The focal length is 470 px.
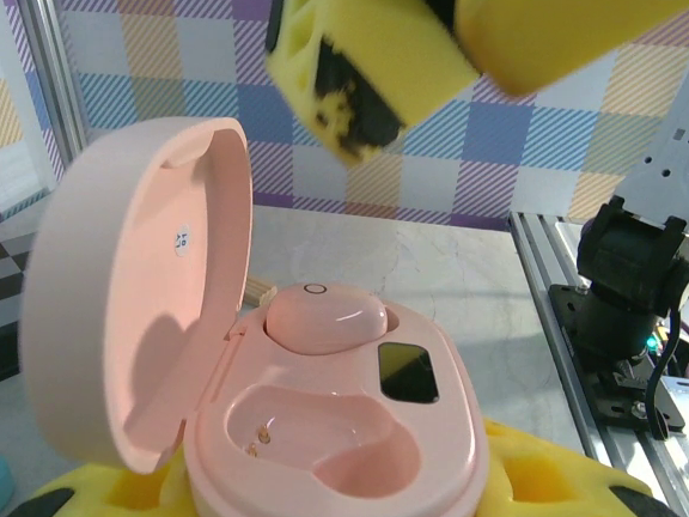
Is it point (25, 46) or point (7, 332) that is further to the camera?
point (25, 46)

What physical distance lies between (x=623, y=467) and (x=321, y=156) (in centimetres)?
56.8

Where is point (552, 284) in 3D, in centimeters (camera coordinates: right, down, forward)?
(25.1, 3.1, 57.2)

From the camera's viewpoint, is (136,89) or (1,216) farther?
(136,89)

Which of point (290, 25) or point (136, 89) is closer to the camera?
point (290, 25)

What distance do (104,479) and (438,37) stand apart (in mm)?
107

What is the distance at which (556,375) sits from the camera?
43.8cm

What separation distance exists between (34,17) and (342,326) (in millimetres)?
840

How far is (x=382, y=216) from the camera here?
0.79 m

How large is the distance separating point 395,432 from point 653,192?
1.322 feet

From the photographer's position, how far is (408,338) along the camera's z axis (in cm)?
8.3

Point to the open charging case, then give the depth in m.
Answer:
(438,451), 0.058 m

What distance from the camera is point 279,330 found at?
0.08 meters

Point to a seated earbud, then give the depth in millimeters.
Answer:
(324, 317), 79 millimeters

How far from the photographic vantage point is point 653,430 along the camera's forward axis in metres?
0.37

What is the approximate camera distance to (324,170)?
30.01 inches

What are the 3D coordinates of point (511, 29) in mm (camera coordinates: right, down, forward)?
(22, -30, 61)

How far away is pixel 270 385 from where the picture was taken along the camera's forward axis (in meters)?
0.07

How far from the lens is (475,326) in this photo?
494 millimetres
